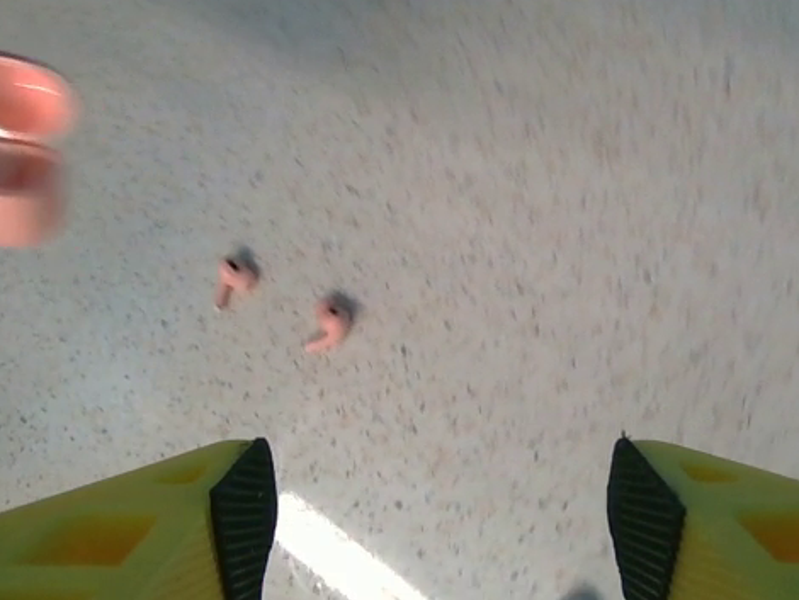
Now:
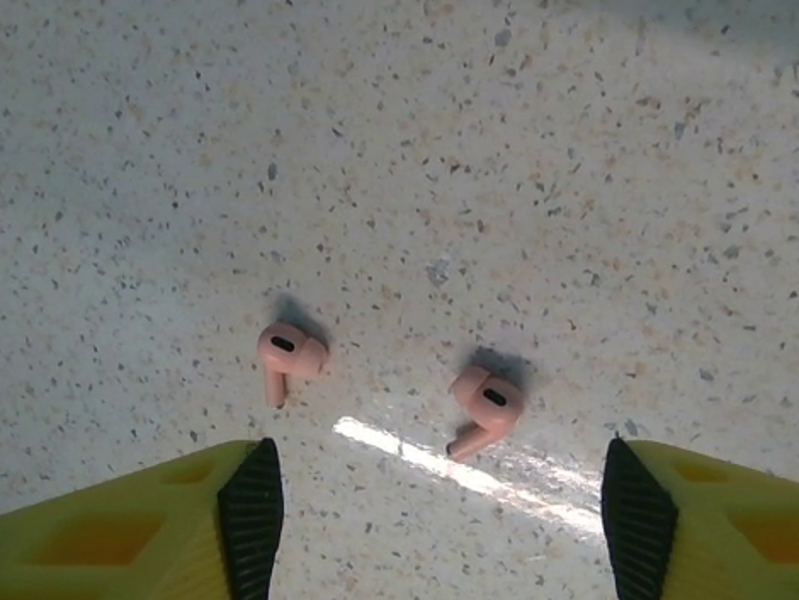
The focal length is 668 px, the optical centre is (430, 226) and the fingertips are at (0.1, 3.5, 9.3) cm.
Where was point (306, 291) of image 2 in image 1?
[256, 244]
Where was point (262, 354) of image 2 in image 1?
[219, 271]
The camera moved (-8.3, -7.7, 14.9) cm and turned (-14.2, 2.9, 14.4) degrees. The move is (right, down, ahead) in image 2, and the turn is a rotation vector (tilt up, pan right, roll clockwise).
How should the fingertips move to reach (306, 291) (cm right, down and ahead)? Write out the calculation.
Same point in image 1: (256, 244)
Lens distortion: small
Without the rotation = (256, 244) rotated by (14.2, -2.9, -14.4) degrees = (206, 126)
Parallax in y = 126 − 291 = -165 px
Pixels from centre = 126 − 226 = -100 px
Depth = (focal length × move down − pixels from centre × move ahead) ÷ parallax = (668 × (-7.7) − (-100) × 14.9) ÷ (-165) = (-5143.6 − (-1490)) ÷ (-165) = -3653.6 ÷ (-165) = 22.1 cm
Right of the camera = (x − centre x) × depth ÷ focal length = (306 − 430) × 22.1 ÷ 668 = -4.1 cm
Down from the camera = (y − centre y) × depth ÷ focal length = (291 − 226) × 22.1 ÷ 668 = 2.2 cm
Offset = (right, down, depth) − fingertips = (-4.1, 2.2, 22.1) − (0.1, 3.5, 9.3) = (-4.2, -1.3, 12.8) cm
Between the fingers? no
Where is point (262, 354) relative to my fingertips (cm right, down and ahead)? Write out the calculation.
Same point in image 1: (219, 271)
Lens distortion: small
Without the rotation = (219, 271) rotated by (14.2, -2.9, -14.4) degrees = (178, 162)
Parallax in y = 162 − 354 = -192 px
Pixels from centre = 162 − 226 = -64 px
Depth = (focal length × move down − pixels from centre × move ahead) ÷ parallax = (668 × (-7.7) − (-64) × 14.9) ÷ (-192) = (-5143.6 − (-953.6)) ÷ (-192) = -4190 ÷ (-192) = 21.8 cm
Right of the camera = (x − centre x) × depth ÷ focal length = (262 − 430) × 21.8 ÷ 668 = -5.5 cm
Down from the camera = (y − centre y) × depth ÷ focal length = (354 − 226) × 21.8 ÷ 668 = 4.2 cm
Offset = (right, down, depth) − fingertips = (-5.5, 4.2, 21.8) − (0.1, 3.5, 9.3) = (-5.6, 0.7, 12.5) cm
Between the fingers? no
